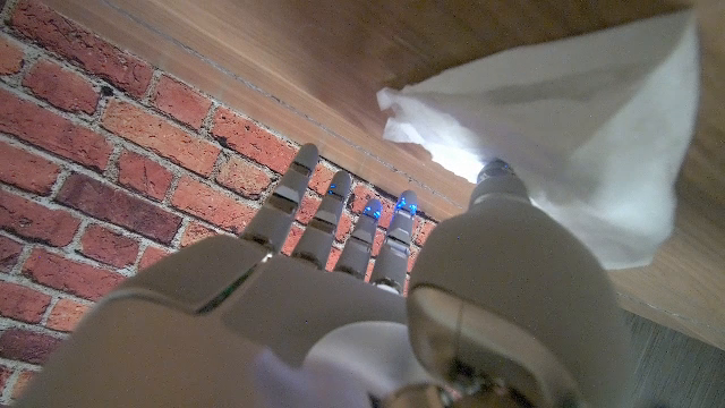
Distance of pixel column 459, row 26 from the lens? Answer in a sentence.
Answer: Along the camera's viewing axis, pixel column 459, row 26 is 0.069m out.
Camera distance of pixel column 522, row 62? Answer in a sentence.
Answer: The depth at pixel column 522, row 62 is 0.069m.
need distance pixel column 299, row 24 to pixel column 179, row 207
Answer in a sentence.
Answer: From pixel column 299, row 24 to pixel column 179, row 207 it is 0.488m.
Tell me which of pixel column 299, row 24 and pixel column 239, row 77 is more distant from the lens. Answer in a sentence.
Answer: Depth comparison of pixel column 299, row 24 and pixel column 239, row 77: the farther is pixel column 239, row 77.
